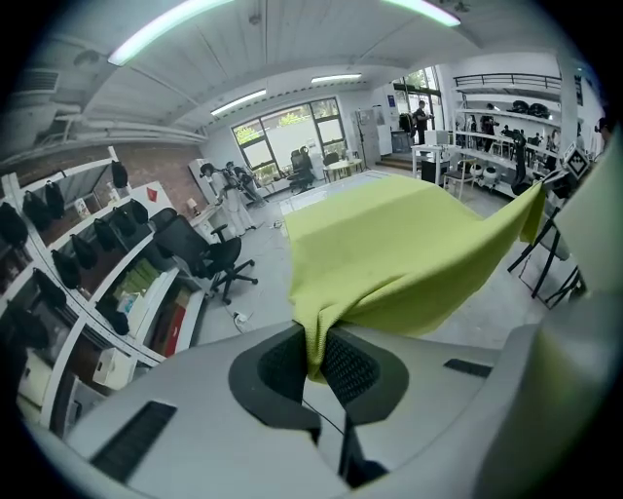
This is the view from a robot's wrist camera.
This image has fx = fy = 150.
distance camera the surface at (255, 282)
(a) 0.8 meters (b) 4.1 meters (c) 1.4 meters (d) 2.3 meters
(d) 2.3 meters
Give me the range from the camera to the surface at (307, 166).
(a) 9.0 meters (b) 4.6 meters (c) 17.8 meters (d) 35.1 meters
(b) 4.6 meters
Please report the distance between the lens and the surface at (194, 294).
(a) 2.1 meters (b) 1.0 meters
(a) 2.1 meters
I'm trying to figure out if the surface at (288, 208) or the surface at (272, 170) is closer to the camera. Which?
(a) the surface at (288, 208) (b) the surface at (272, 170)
(a) the surface at (288, 208)
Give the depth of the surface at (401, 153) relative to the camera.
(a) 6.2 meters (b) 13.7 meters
(a) 6.2 meters
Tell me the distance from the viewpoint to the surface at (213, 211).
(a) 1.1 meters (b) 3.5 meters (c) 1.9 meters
(b) 3.5 meters
